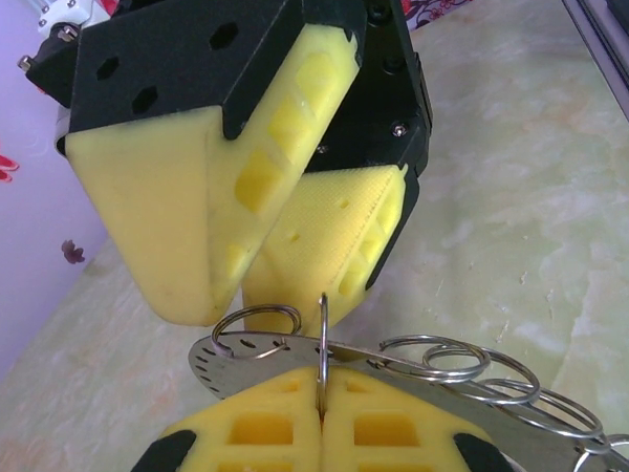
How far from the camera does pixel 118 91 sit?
0.244ft

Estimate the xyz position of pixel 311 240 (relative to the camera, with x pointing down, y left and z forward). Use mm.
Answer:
(1, 1, 120)

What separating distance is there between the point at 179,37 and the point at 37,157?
0.73 metres

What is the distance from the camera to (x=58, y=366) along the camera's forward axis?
465 mm

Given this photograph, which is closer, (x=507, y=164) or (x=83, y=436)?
(x=507, y=164)

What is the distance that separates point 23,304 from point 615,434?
2.281ft

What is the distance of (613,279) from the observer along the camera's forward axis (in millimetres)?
197

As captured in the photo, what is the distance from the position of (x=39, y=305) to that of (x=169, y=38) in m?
0.67

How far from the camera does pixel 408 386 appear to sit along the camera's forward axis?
0.10 metres

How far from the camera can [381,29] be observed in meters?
0.10

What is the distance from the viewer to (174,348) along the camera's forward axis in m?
0.36

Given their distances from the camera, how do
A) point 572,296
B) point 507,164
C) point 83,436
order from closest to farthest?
point 572,296
point 507,164
point 83,436

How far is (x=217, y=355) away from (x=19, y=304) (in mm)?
625

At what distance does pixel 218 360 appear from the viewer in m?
0.12

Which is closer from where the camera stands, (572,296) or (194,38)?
(194,38)

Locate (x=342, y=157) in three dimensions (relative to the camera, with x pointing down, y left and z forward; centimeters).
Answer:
(-2.5, -0.9, 13.0)

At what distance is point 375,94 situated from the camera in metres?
0.12

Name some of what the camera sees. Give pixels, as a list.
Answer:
- keyring [460,373]
